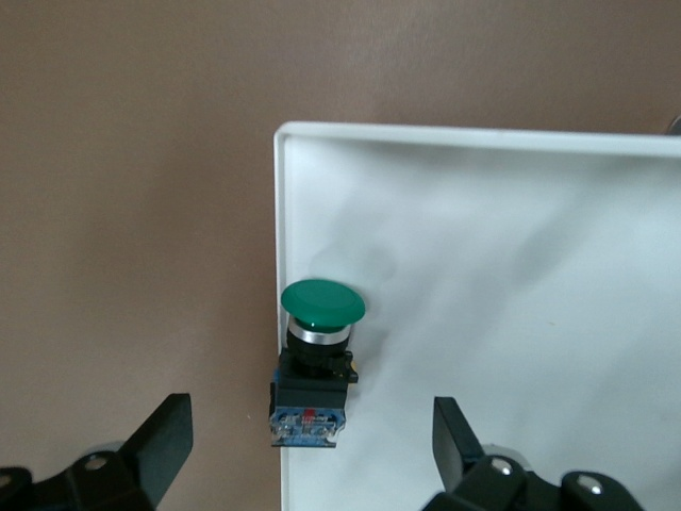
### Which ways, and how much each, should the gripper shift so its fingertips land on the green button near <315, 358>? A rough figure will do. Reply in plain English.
1 mm left, 13 mm up and 19 mm forward, relative to the hand.

